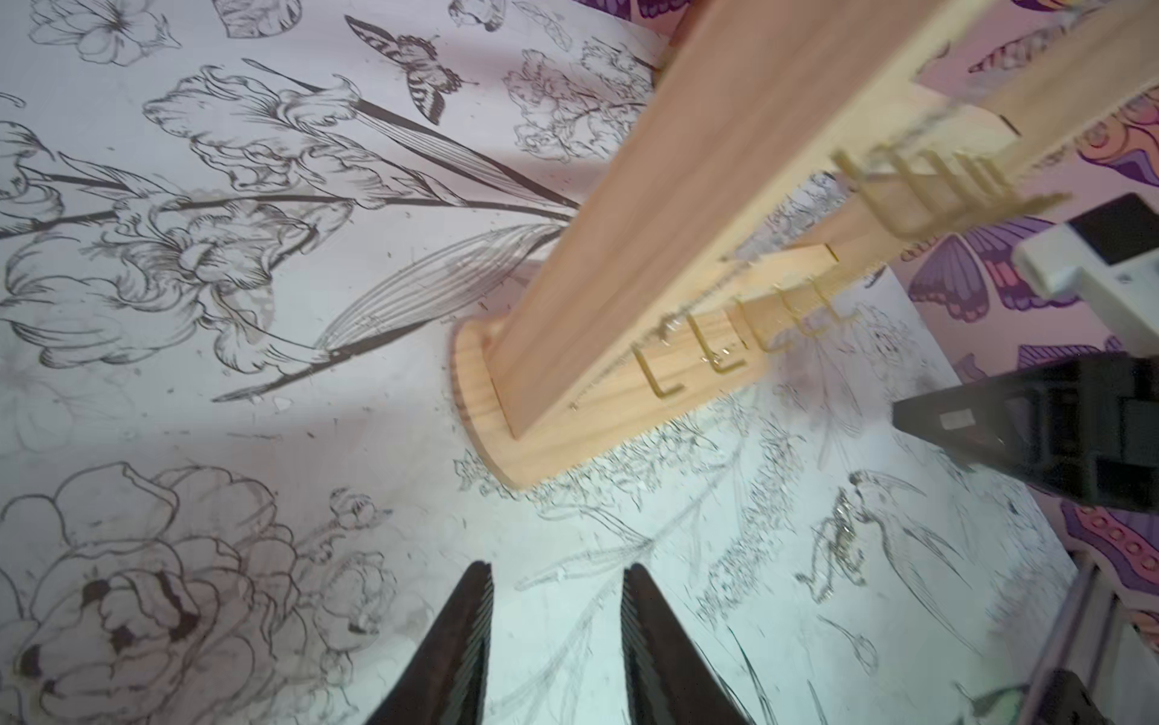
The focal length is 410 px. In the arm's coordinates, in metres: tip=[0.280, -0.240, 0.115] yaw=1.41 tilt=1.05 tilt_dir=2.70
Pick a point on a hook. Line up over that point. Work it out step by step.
Hook: at (661, 396)
Where the gripper would land: (454, 592)
Offset right in the image ~ 0.109 m
Offset up in the image ~ 0.099 m
Image right, in the arm's axes = (cos(yaw), sin(yaw)) = (cos(1.41), sin(1.41)) = (0.160, 0.987)
Image up, in the arm's axes = (-sin(yaw), cos(yaw)) = (-0.987, 0.160)
Move = offset right * image right + offset up * image up = 0.109 * (0.160, 0.987) + 0.099 * (-0.987, 0.160) = (-0.080, 0.123) m
Goal = tip + move = (0.280, -0.240) + (-0.080, 0.123) = (0.200, -0.117) m
Distance to move = sqrt((-0.080)**2 + 0.123**2) = 0.147 m
Lined up already (within 0.02 m)? 0.147 >= 0.02, so no
